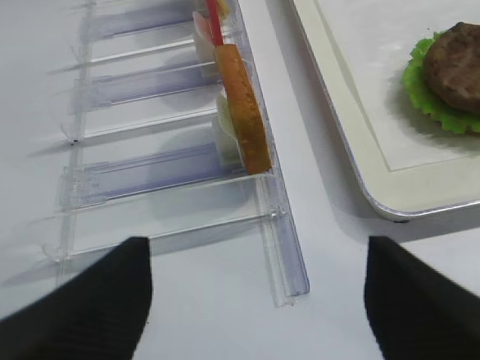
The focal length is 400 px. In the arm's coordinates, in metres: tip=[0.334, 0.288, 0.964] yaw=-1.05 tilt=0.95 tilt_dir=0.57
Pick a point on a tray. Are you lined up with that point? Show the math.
Tray: pixel (357, 167)
Spot straight below the gripper: (278, 358)
Error right in the image ≈ 0.071 m
Error up in the image ≈ 0.137 m
Image right, in the arm's axes = (cos(yaw), sin(yaw)) = (cos(-1.05), sin(-1.05)) = (0.498, -0.867)
Image up, in the arm's axes = (-sin(yaw), cos(yaw)) = (0.867, 0.498)
Move = error right × image right + error up × image up = 0.071 × (0.498, -0.867) + 0.137 × (0.867, 0.498) = (0.154, 0.007) m
Goal = tip + move = (0.334, 0.288) + (0.154, 0.007) = (0.488, 0.295) m
Distance to move = √(0.154² + 0.007²) = 0.154 m
Lined up (within 0.02 m)? 0.154 ≥ 0.02, so no
